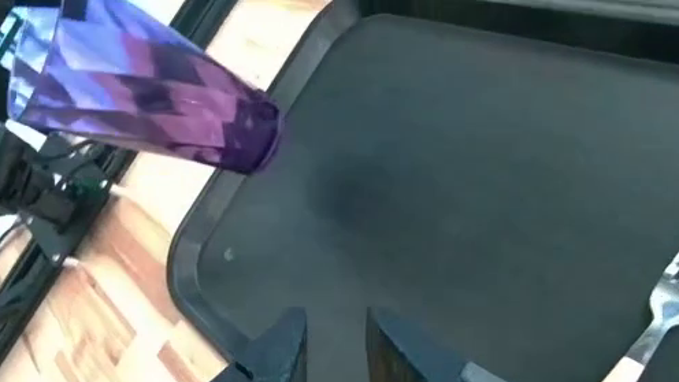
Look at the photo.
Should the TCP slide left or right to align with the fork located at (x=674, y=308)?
Right, as far as I can tell.
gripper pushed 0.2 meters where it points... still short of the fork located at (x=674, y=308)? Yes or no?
No
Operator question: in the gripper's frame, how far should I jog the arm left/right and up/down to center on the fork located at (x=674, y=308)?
You'd move 0.191 meters to the right and 0.057 meters down.
